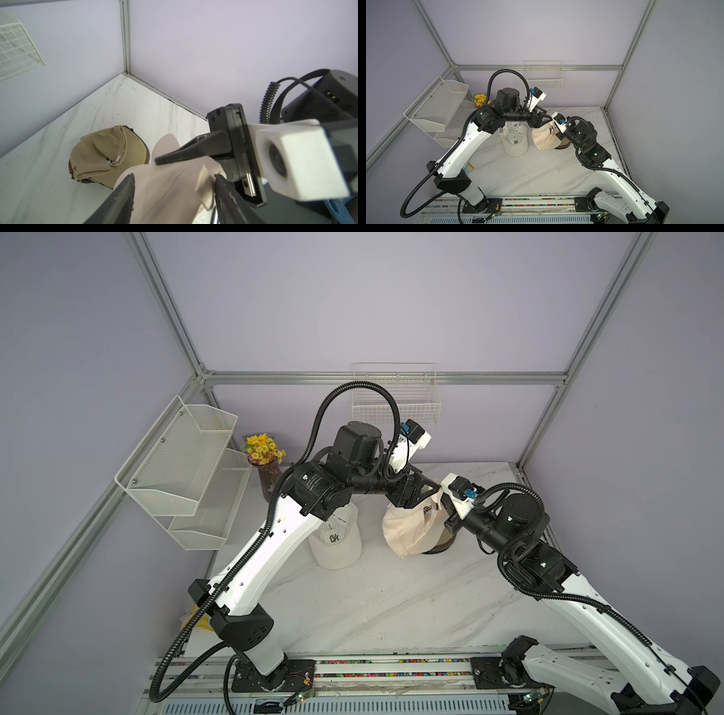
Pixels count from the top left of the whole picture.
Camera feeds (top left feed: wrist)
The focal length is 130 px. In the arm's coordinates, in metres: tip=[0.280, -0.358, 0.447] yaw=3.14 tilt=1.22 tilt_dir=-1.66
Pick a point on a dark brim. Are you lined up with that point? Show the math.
Dark brim: at (132, 157)
Spot straight below the gripper: (144, 221)
Error right in the image ≈ -0.071 m
Error up in the image ≈ 0.163 m
Image right, in the arm's axes = (cos(yaw), sin(yaw)) = (cos(3.14), sin(3.14)) = (-1.000, 0.002)
Image up, in the arm's axes = (-sin(yaw), cos(yaw)) = (-0.002, -1.000)
Move = error right * image right + error up * image up = -0.071 * (-1.000, 0.002) + 0.163 * (-0.002, -1.000) = (0.071, -0.163) m
Goal = tip + move = (0.280, -0.358) + (0.071, -0.163) = (0.351, -0.521) m
Length of the move = sqrt(0.071^2 + (-0.163)^2) = 0.178 m
Lined up (within 0.02 m)? 0.178 >= 0.02, so no
